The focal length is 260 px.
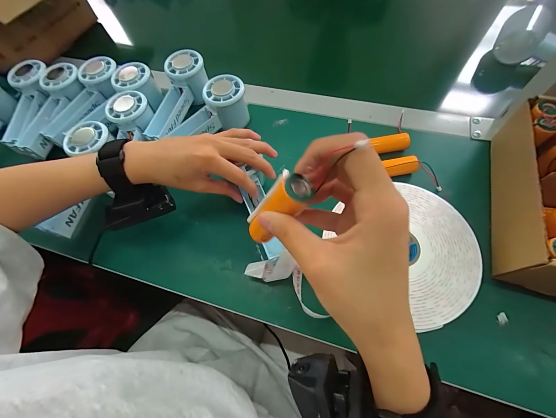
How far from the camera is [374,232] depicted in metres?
0.129

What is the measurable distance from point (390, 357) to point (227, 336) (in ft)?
1.069

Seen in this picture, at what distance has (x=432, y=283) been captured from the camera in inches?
10.27

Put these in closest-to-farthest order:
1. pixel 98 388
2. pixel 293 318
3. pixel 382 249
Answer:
pixel 382 249
pixel 98 388
pixel 293 318

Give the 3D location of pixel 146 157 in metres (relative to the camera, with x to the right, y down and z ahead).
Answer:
(-0.132, -0.051, 0.257)

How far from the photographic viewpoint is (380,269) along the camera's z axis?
13.0 cm

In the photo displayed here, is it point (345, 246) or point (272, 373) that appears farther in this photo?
point (272, 373)

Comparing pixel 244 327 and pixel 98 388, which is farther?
pixel 244 327

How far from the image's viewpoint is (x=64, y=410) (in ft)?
0.514

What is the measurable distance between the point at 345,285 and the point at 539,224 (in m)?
0.221

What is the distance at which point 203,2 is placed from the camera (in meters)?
0.708

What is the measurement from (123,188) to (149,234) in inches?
3.46

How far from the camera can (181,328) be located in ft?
1.341

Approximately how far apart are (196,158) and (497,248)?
0.323 m

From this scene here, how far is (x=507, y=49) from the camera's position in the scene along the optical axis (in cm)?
39.2

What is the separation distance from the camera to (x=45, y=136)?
1.198ft

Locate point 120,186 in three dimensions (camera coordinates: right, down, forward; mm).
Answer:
(-162, -23, 263)

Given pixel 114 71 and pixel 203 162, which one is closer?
pixel 203 162

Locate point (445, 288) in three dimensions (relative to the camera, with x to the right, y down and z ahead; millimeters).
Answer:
(168, 79, 258)

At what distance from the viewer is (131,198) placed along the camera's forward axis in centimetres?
27.6

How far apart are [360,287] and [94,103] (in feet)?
1.518

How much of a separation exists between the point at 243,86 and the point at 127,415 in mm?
362

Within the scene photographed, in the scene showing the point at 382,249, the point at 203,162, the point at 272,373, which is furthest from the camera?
the point at 272,373
